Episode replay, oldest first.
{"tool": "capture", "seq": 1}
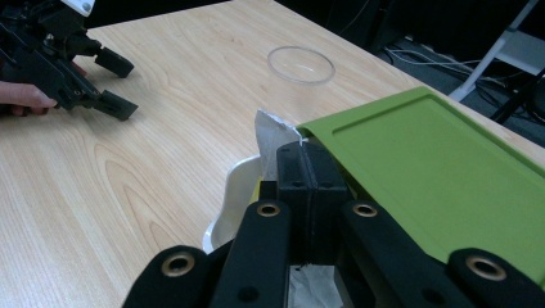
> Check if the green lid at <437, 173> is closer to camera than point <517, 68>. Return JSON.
{"answer": true}
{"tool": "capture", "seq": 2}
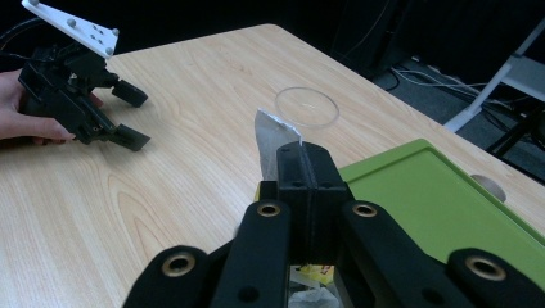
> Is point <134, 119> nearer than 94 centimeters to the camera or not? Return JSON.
{"answer": true}
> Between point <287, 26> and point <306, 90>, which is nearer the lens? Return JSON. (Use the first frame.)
{"answer": "point <306, 90>"}
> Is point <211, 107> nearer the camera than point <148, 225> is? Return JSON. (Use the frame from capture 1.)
{"answer": false}
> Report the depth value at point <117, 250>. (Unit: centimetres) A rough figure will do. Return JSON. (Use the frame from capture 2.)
{"answer_cm": 26}
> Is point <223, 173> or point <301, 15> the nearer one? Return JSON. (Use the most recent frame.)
{"answer": "point <223, 173>"}
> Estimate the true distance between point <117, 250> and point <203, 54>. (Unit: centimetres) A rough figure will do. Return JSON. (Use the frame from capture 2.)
{"answer_cm": 39}
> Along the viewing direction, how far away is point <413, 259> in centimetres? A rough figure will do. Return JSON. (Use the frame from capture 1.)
{"answer_cm": 6}
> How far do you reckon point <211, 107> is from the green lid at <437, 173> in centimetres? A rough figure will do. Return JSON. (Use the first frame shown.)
{"answer_cm": 28}
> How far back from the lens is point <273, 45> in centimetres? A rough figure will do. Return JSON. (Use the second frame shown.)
{"answer_cm": 60}
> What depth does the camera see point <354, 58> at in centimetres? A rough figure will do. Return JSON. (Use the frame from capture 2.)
{"answer_cm": 164}
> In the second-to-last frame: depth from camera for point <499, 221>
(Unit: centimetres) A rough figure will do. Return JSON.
{"answer_cm": 15}
